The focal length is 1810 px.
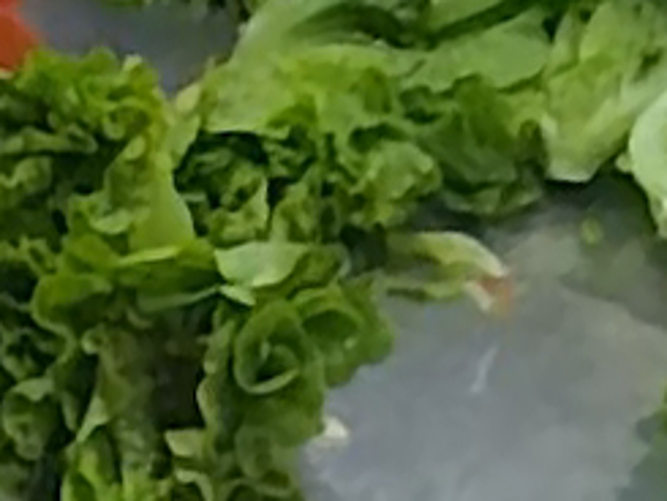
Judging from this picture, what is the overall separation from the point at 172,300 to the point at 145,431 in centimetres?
4.5

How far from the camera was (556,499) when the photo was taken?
0.730m

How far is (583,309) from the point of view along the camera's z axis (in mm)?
876

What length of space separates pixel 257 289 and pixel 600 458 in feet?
0.696

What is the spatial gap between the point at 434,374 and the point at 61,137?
0.232m

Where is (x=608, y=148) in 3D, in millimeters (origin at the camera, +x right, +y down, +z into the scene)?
(139, -52, 919)

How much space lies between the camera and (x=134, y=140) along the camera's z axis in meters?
0.634

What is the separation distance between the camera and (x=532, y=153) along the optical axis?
0.916m

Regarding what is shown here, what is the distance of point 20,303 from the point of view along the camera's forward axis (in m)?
0.646

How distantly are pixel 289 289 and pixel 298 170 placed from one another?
22.3 centimetres

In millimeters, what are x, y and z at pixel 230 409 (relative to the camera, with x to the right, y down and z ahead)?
(-34, 52, 595)

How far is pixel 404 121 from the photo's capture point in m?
0.864

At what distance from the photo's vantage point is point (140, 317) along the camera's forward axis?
1.982ft

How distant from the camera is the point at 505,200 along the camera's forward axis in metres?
0.913

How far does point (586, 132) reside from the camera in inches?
36.26

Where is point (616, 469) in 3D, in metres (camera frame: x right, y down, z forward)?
(0.115, 0.089, 0.743)

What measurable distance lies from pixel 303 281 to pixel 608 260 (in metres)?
0.350
